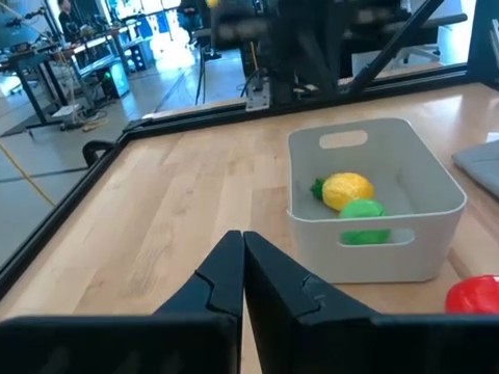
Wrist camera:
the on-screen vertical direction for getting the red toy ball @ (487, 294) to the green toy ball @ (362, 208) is up
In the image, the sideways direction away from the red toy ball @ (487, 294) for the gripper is left.
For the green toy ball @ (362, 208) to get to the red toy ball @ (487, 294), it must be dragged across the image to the right.
